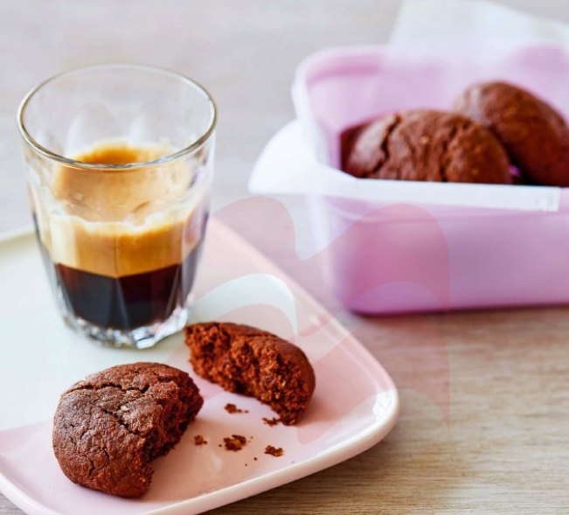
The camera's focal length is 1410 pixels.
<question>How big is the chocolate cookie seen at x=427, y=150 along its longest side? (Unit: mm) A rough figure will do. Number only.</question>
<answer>62</answer>
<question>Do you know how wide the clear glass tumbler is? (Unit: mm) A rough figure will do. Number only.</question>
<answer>65</answer>
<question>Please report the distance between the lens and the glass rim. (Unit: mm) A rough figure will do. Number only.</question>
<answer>478</answer>
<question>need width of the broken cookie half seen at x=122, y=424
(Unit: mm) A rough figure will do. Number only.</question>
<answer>51</answer>
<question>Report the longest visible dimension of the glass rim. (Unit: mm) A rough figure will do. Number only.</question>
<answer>69</answer>
